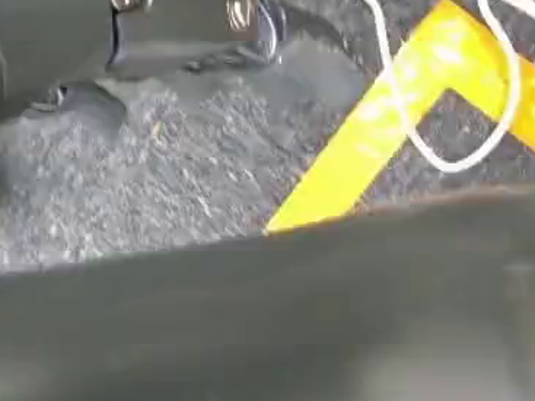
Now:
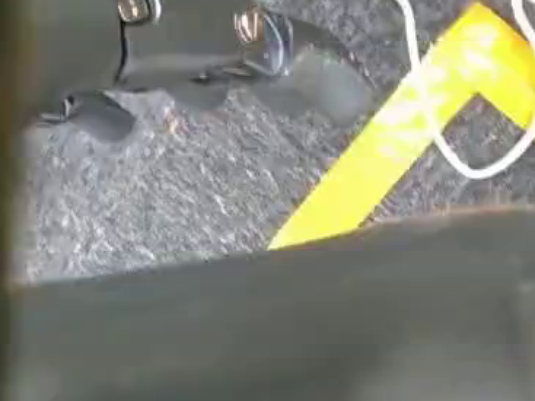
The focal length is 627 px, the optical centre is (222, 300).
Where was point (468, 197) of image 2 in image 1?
[446, 189]
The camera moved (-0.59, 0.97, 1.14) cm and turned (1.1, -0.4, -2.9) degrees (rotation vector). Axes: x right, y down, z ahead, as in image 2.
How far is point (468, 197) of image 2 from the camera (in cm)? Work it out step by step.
Match in image 1: (446, 189)
Lens distortion: small
With the camera's turn undone = (446, 189) rotated by (-1.1, 0.4, 2.9) degrees = (455, 213)
Shift in y = 213 - 197 = 16 px
Pixels from centre = 213 - 300 = -87 px
Depth = (focal length × move down - pixels from centre × move ahead) / shift = (627 × 0.97 - (-87) × 1.14) / 16 = (608.19 - (-99.18)) / 16 = 707.37 / 16 = 44.2 cm
